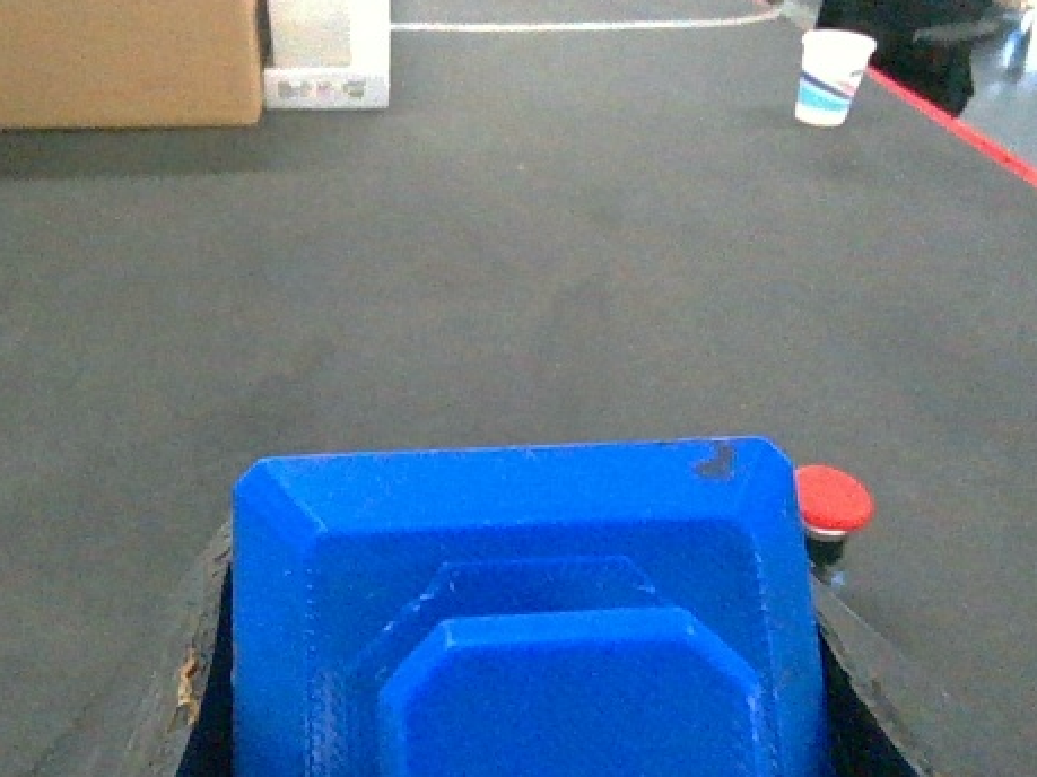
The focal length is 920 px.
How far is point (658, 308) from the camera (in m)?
0.714
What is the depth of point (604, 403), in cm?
61.4
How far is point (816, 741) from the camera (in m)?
0.071
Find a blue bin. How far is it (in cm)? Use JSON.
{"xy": [425, 597], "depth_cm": 6.8}
